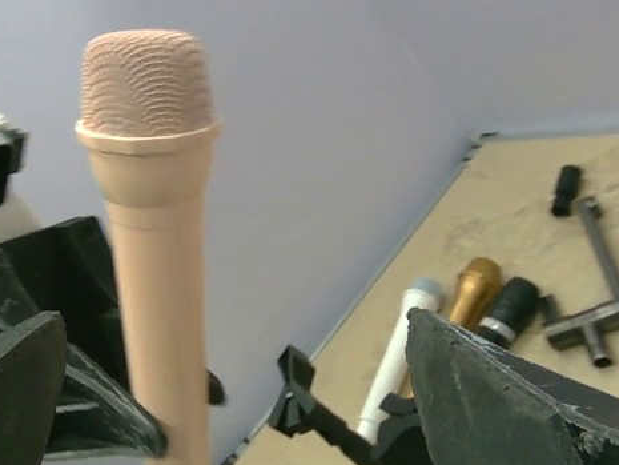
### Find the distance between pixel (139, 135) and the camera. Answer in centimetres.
18.0

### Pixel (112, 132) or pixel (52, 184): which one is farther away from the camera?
pixel (52, 184)

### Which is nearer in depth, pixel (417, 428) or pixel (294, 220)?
pixel (417, 428)

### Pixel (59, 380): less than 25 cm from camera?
Yes.

